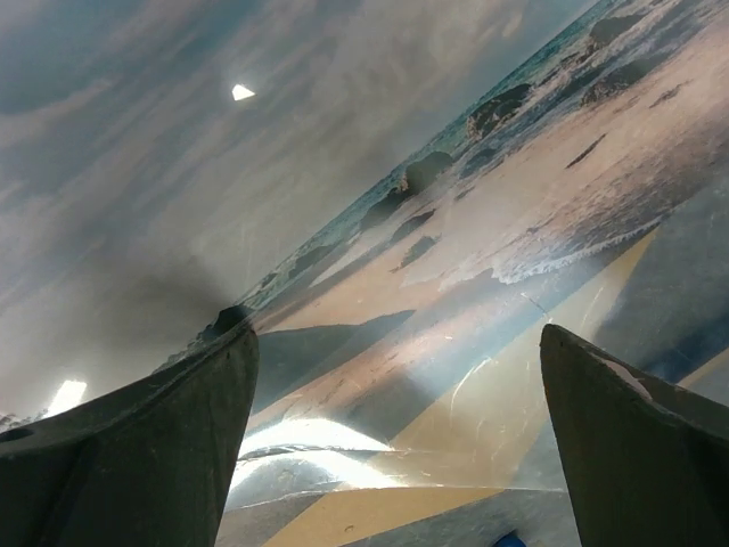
Estimate how far from the lens the spot at pixel (301, 66) is.
[a] 19 centimetres
[b] 7 centimetres
[c] 11 centimetres
[d] 30 centimetres
c
Along the viewing direction, how far away is the spot at pixel (124, 459)?
[a] 8 centimetres
[b] 5 centimetres
a
From where this photo was taken, how far away is the spot at pixel (539, 114)?
[a] 10 centimetres
[b] 23 centimetres
[c] 15 centimetres
[d] 6 centimetres
c
Estimate the camera's range to the spot at pixel (727, 38).
[a] 16 centimetres
[b] 9 centimetres
a
How far is the spot at pixel (100, 24) from where the picture was taken?
[a] 5 centimetres
[b] 10 centimetres
b
What is the direct line distance between the spot at pixel (676, 451) and the spot at pixel (100, 24)?
[a] 19 centimetres
[b] 8 centimetres
[c] 12 centimetres
[d] 30 centimetres
c
